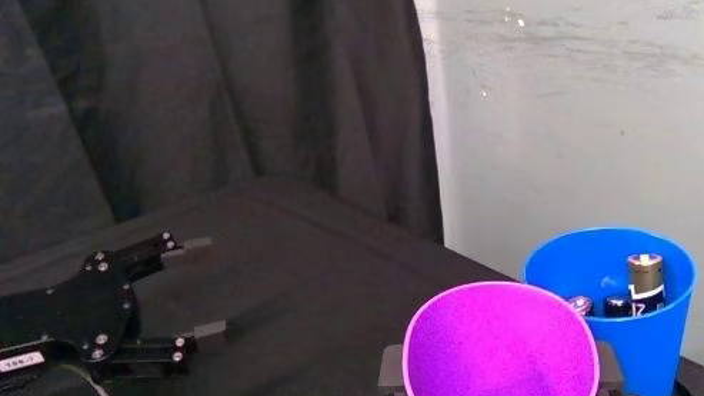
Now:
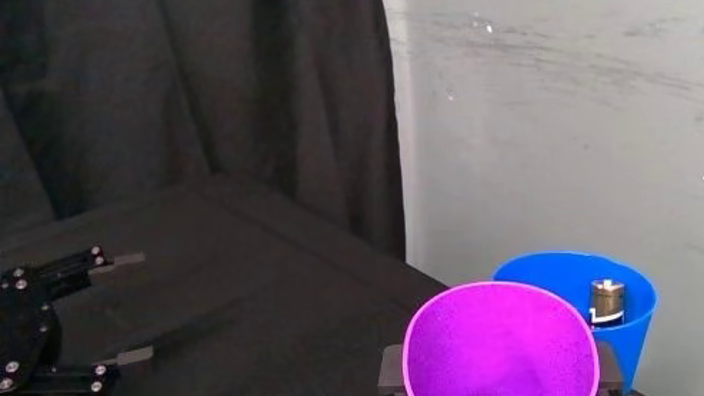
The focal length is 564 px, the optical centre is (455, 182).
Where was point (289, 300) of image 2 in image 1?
[340, 288]
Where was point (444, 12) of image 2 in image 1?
[475, 9]
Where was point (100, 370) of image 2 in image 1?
[180, 342]
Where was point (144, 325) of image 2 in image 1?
[206, 315]
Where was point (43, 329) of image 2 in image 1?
[126, 306]
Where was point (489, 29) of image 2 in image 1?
[520, 23]
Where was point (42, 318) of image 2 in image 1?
[124, 296]
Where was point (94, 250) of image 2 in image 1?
[165, 236]
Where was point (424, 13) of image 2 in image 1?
[455, 12]
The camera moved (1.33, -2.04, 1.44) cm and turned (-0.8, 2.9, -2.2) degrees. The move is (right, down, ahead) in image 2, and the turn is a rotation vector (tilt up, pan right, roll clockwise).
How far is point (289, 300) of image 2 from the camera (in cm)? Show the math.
In image 1: (340, 288)
Lens distortion: small
Corrected for the turn = (340, 288) rotated by (0.8, -2.9, 2.2) degrees = (306, 276)
Parallax in y = 276 - 300 = -24 px
Pixels from centre = 276 - 182 = 94 px
Depth = (focal length * move down - pixels from centre * move ahead) / parallax = (564 * (-2.04) - 94 * 1.44) / (-24) = (-1150.56 - 135.36) / (-24) = -1285.92 / (-24) = 53.6 cm
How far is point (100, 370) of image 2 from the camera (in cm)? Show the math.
In image 1: (180, 342)
Lens distortion: small
Corrected for the turn = (180, 342) rotated by (0.8, -2.9, 2.2) degrees = (139, 326)
Parallax in y = 326 - 370 = -44 px
Pixels from centre = 326 - 182 = 144 px
Depth = (focal length * move down - pixels from centre * move ahead) / parallax = (564 * (-2.04) - 144 * 1.44) / (-44) = (-1150.56 - 207.36) / (-44) = -1357.92 / (-44) = 30.9 cm
